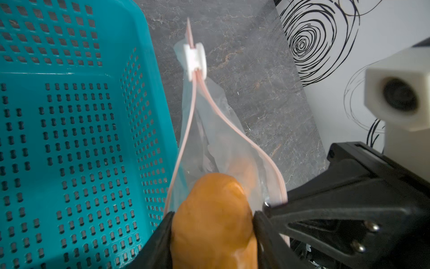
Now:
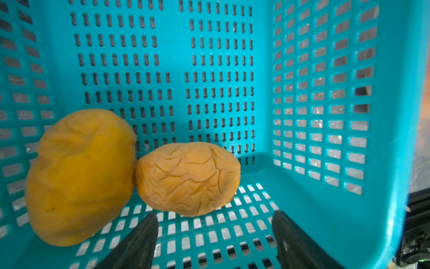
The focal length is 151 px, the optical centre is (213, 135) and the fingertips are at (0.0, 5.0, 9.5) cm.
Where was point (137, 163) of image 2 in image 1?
out of view
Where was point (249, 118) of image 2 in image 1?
[129, 213]
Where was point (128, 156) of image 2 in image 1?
out of view
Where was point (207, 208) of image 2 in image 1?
out of view
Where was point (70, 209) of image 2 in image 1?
out of view
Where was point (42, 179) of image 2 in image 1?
out of view
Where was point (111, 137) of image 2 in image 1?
out of view
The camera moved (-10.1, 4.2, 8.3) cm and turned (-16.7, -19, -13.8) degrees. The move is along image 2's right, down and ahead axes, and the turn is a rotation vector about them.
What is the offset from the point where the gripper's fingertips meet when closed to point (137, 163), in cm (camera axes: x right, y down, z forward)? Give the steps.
Same point in image 1: out of view, so can't triangulate
Depth ≈ 11.8 cm
Right of the camera = (x − centre x) × depth / focal length = (137 − 213) × 11.8 / 151 = -5.9 cm
Down from the camera = (y − centre y) × depth / focal length = (163 − 135) × 11.8 / 151 = 2.2 cm
Offset = (right, down, depth) − fingertips = (-5.9, 2.2, 11.8) − (0.0, 5.0, 9.5) = (-5.9, -2.8, 2.3) cm
Between the fingers? no
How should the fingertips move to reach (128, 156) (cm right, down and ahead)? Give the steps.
Same point in image 1: out of view, so can't triangulate
Depth ≈ 11.4 cm
Right of the camera = (x − centre x) × depth / focal length = (128 − 213) × 11.4 / 151 = -6.4 cm
Down from the camera = (y − centre y) × depth / focal length = (156 − 135) × 11.4 / 151 = 1.6 cm
Offset = (right, down, depth) − fingertips = (-6.4, 1.6, 11.4) − (0.0, 5.0, 9.5) = (-6.4, -3.4, 1.9) cm
Between the fingers? no
